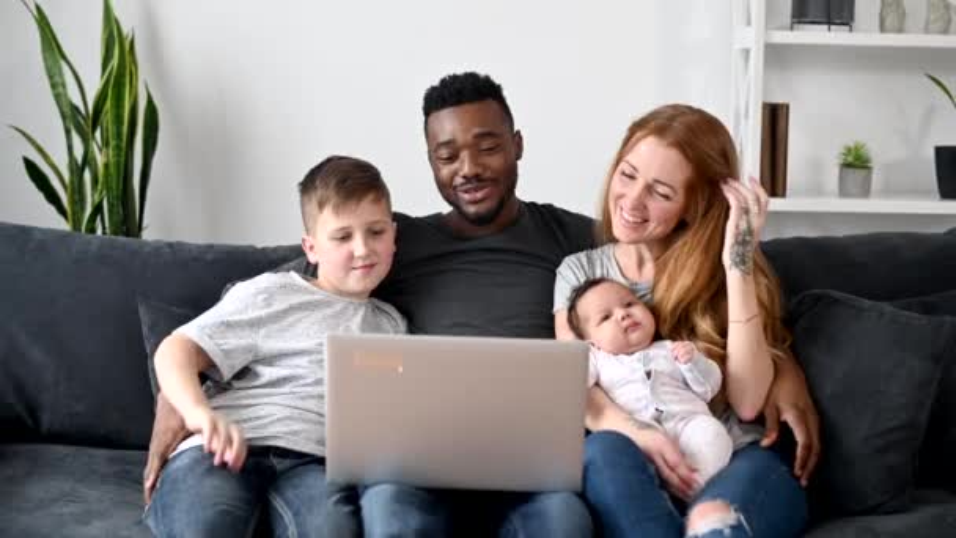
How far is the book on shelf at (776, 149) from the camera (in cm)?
348.4
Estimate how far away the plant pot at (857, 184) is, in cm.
357.4
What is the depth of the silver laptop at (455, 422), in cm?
186.7
